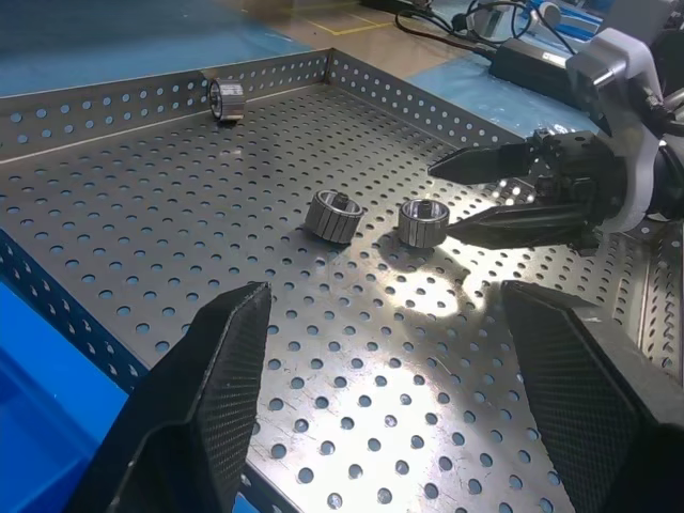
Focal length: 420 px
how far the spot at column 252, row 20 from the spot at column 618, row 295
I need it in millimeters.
Approx. 594mm
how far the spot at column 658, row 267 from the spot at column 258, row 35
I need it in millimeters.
Approx. 539mm
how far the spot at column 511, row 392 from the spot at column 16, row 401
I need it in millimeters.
Approx. 221mm
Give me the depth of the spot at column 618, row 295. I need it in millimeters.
Approx. 301mm
